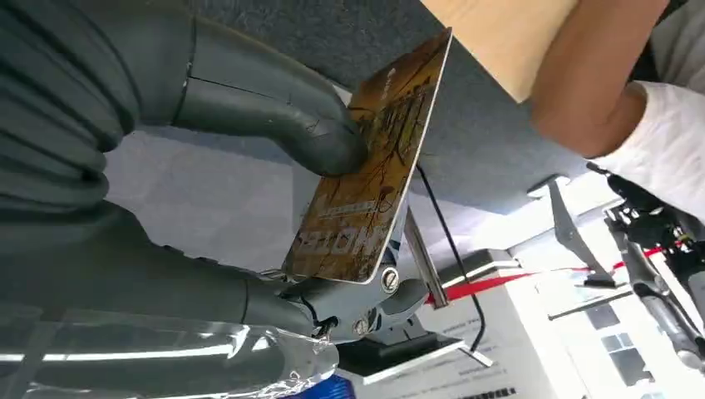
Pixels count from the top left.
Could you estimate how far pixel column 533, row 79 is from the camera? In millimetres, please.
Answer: 480mm
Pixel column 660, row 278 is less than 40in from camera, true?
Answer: No
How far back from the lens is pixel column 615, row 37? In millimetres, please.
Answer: 376mm
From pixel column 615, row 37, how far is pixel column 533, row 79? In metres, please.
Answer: 0.110m
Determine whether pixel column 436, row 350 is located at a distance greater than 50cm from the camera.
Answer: Yes
